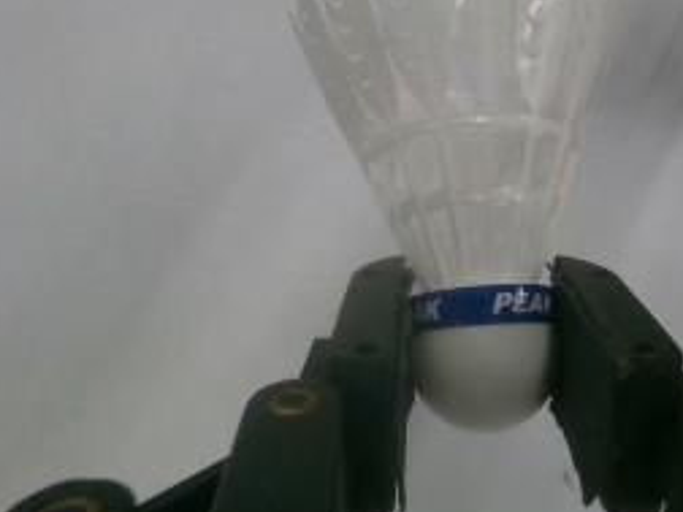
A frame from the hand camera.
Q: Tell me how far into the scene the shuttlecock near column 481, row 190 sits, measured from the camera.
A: about 0.086 metres
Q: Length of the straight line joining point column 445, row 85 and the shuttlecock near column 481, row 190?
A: about 0.016 metres
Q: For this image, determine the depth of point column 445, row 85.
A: about 0.083 metres
